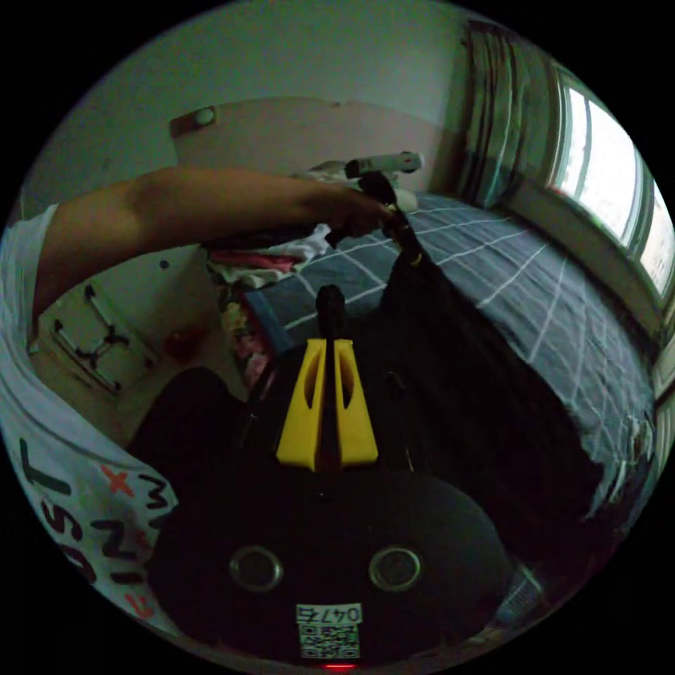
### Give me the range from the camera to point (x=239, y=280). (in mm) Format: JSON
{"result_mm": 491}

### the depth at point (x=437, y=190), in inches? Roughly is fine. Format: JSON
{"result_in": 52}

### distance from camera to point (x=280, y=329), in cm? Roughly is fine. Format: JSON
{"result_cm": 41}

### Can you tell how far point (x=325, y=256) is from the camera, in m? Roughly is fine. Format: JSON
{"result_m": 0.58}

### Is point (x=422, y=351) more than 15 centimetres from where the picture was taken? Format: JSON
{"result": true}

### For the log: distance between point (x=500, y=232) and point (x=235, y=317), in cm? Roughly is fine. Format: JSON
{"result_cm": 146}

